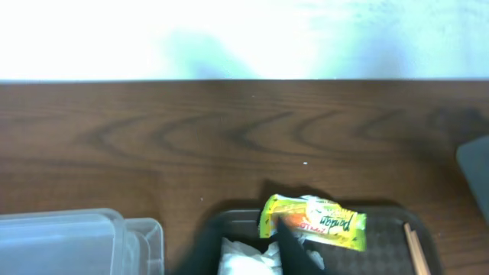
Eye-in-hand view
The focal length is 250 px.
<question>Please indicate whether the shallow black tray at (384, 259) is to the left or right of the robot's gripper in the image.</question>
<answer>right</answer>
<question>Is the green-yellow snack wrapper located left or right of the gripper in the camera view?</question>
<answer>right</answer>
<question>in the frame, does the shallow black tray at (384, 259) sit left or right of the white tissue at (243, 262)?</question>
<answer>right</answer>
